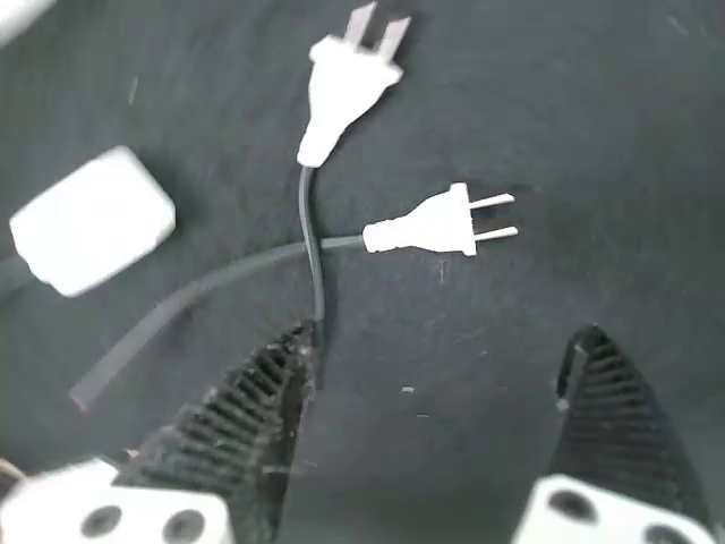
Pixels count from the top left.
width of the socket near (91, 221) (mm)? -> 38mm
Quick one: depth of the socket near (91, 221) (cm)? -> 17.2cm
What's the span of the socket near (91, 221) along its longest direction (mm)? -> 54mm
